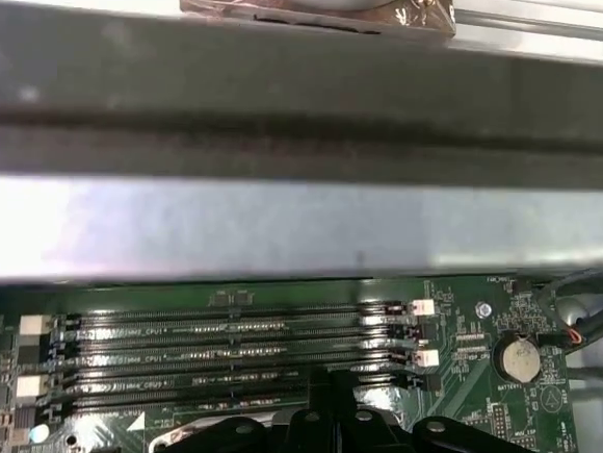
Q: Along the viewing direction, how far away is point (6, 452)?
A. 0.147 metres
B. 0.046 metres
C. 0.262 metres
D. 0.082 metres
A: A
Q: If you stretched a string from point (35, 442) straight to point (424, 385), how long would it be?
A. 0.663 metres
B. 0.145 metres
C. 0.310 metres
D. 0.068 metres
A: B
Q: Find the distance between point (77, 293) and point (508, 323).
A. 0.385 metres
B. 0.192 metres
A: B
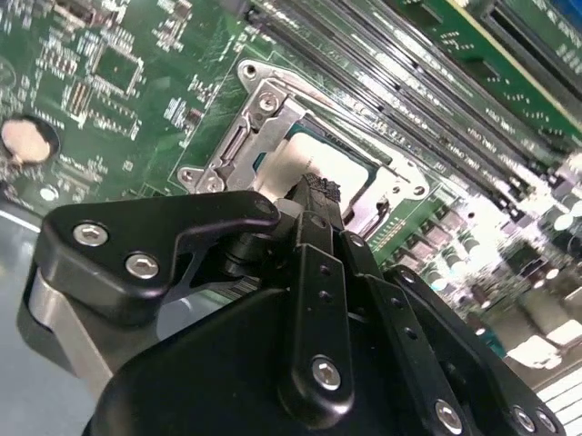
Q: Along the viewing direction, how far away is point (211, 346)?
A. 0.017 metres
B. 0.027 metres
C. 0.065 metres
D. 0.042 metres
A: C
Q: If you stretched a string from point (127, 134) straight to point (211, 346), how long would it be?
A. 0.026 metres
B. 0.074 metres
C. 0.125 metres
D. 0.044 metres
A: C
Q: Find the distance between point (286, 292) and point (518, 21).
A. 0.127 metres
B. 0.478 metres
C. 0.246 metres
A: A
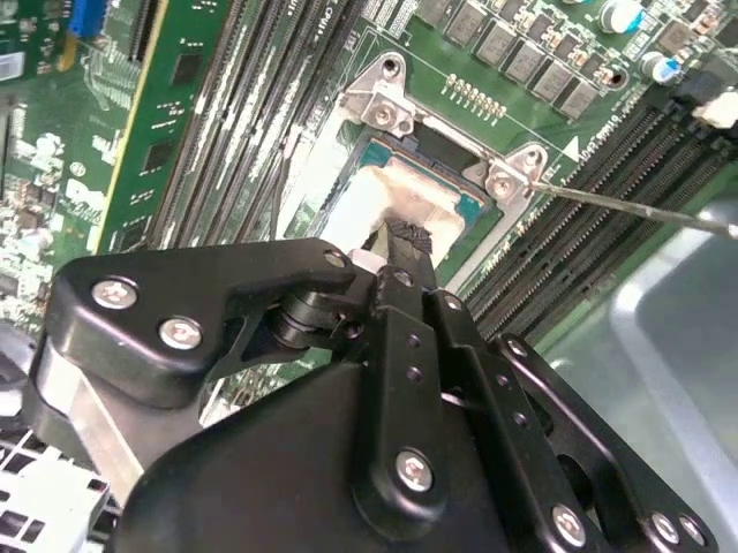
Q: Along the viewing direction, how far away is point (413, 129)?
A. 0.589 metres
B. 0.297 metres
C. 0.150 metres
D. 0.076 metres
A: C
Q: If you stretched a string from point (236, 62) straight to point (413, 129), how long would it be?
A. 0.059 metres
B. 0.125 metres
C. 0.028 metres
D. 0.013 metres
A: A
Q: Find the distance between point (353, 166) and point (160, 311).
A. 0.159 metres
B. 0.254 metres
C. 0.406 metres
D. 0.099 metres
A: D
